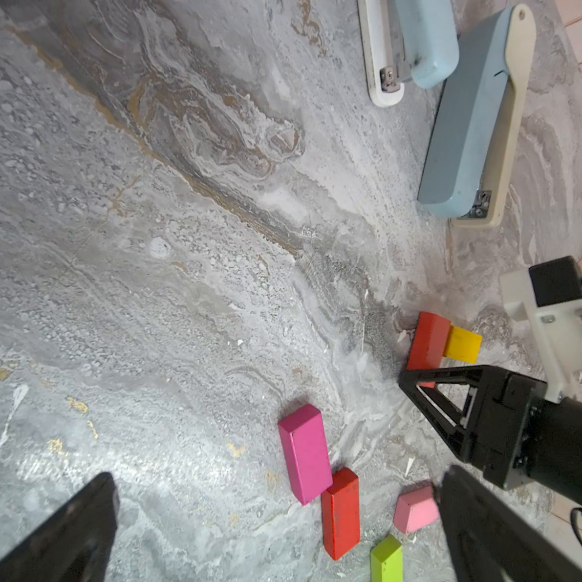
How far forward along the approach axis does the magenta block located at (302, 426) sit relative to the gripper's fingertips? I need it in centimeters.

9.7cm from the fingertips.

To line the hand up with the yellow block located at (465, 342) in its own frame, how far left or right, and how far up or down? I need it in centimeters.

The alignment correction needed for the yellow block located at (465, 342) in the tool frame is 17.6cm to the right and 9.1cm down.

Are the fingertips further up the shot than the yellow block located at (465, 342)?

No.

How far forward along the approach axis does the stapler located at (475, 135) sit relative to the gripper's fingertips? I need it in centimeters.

20.3cm from the fingertips.

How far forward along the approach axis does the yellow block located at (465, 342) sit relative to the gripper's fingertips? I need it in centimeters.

19.7cm from the fingertips.

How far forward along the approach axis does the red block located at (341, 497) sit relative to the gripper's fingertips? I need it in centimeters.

9.6cm from the fingertips.

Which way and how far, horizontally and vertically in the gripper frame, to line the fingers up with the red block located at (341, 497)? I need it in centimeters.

The in-plane displacement from the gripper axis to the red block located at (341, 497) amounts to 4.7cm to the right and 15.3cm down.

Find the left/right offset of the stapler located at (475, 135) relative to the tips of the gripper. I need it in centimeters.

Maybe 14.4cm to the right.

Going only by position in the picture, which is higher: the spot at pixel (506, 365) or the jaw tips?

The spot at pixel (506, 365) is higher in the picture.

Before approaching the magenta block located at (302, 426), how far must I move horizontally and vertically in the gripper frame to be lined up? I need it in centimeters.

The gripper should go 1.5cm to the right and 8.4cm down.

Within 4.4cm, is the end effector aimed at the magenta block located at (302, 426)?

No

